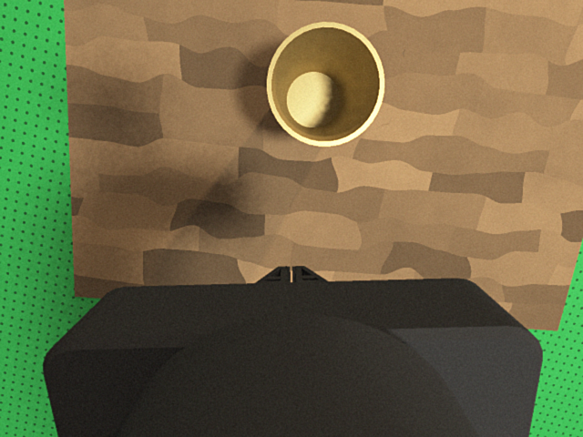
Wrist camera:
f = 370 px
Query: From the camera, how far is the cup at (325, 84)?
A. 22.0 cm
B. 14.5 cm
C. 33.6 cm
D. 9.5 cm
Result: C. 33.6 cm
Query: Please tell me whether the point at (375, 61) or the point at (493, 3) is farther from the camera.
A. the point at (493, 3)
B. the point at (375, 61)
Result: A. the point at (493, 3)
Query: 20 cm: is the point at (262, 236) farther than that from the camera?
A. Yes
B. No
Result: A. Yes
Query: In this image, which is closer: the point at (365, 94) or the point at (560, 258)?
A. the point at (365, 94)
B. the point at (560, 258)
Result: A. the point at (365, 94)
